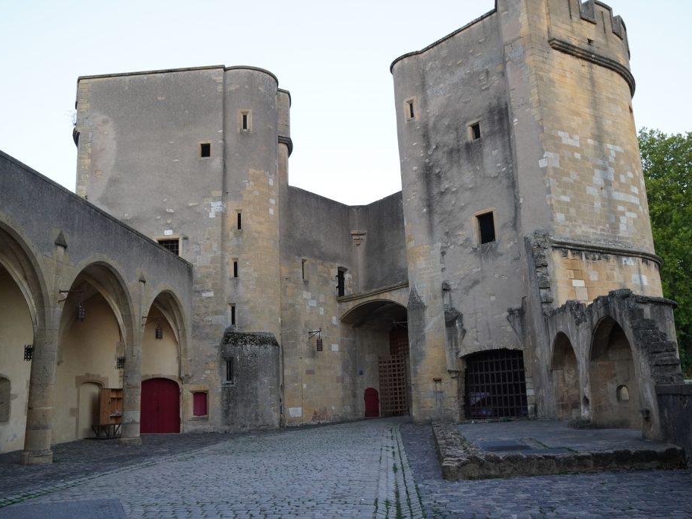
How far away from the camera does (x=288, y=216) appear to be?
23.6 metres

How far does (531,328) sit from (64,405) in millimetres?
12196

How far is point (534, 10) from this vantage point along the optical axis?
18.6 metres

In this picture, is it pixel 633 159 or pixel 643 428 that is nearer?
pixel 643 428

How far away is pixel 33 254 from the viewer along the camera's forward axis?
1182cm

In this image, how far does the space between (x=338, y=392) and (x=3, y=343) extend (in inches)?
485

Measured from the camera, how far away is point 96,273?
51.4ft

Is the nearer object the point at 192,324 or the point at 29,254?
the point at 29,254

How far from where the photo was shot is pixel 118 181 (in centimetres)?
2222

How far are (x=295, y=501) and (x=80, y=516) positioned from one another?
6.90ft

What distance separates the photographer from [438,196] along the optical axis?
20356 mm

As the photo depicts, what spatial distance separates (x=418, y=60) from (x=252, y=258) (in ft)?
28.0

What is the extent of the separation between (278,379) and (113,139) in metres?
9.95

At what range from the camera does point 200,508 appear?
659 cm

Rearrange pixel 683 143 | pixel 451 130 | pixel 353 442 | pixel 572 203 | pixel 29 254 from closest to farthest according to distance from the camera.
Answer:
pixel 29 254
pixel 353 442
pixel 572 203
pixel 451 130
pixel 683 143

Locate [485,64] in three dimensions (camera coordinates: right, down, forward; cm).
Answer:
(416, -583, 1989)

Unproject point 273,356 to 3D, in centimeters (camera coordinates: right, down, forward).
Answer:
(-230, 307, 2086)

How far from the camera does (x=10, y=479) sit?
31.1ft

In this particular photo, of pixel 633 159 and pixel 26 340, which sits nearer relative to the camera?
pixel 26 340

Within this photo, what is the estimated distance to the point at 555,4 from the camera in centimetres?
1892

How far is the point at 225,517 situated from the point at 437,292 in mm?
14265

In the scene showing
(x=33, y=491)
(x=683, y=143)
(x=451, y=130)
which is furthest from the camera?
(x=683, y=143)

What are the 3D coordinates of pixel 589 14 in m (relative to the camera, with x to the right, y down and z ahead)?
(7.18, -7.25, 19.65)
